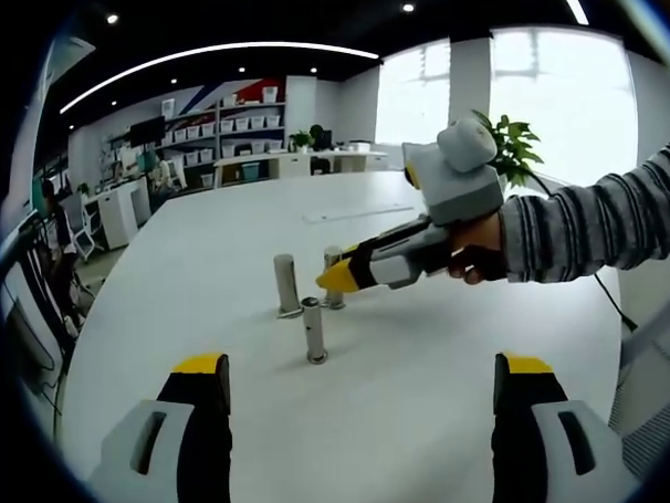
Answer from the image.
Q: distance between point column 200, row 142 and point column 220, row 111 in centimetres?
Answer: 76.9 cm.
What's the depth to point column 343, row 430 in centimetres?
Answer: 12.7 cm.
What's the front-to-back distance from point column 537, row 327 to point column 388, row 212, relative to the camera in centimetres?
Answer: 37.2 cm.
